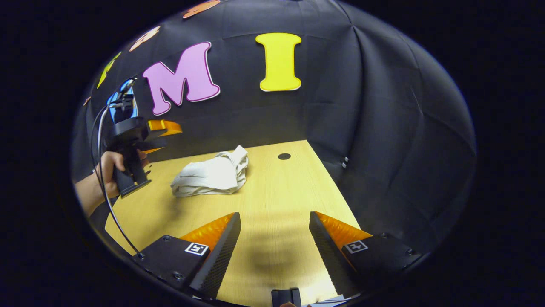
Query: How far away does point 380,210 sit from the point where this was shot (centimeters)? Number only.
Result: 45
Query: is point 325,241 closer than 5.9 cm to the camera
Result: No.
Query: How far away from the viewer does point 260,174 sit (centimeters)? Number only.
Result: 51
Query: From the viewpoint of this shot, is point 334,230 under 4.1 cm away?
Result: No.
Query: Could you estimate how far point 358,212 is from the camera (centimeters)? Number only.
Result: 58
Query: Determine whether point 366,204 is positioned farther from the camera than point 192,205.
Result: Yes.
